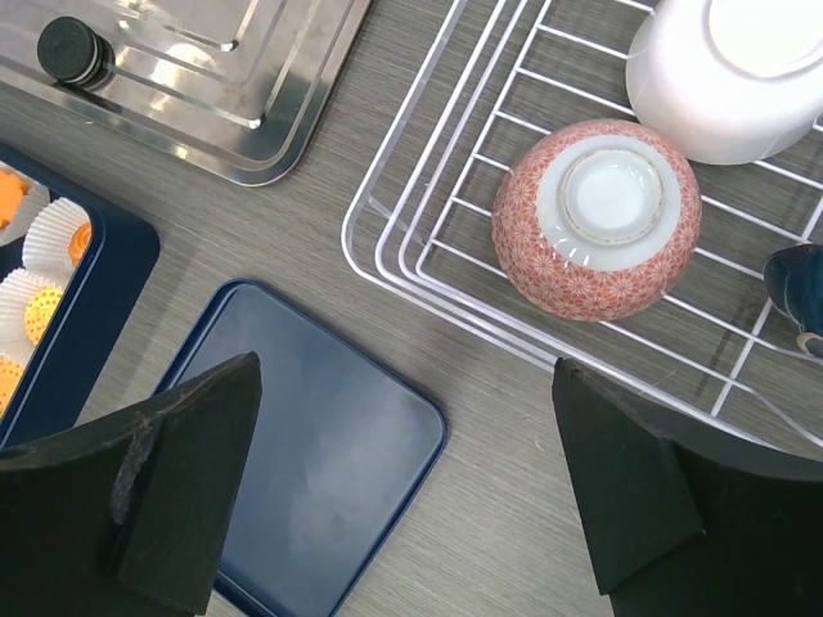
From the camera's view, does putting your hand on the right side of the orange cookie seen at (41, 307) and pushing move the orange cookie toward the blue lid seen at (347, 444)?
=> No.
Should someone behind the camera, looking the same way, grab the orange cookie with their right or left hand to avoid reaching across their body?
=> Left.
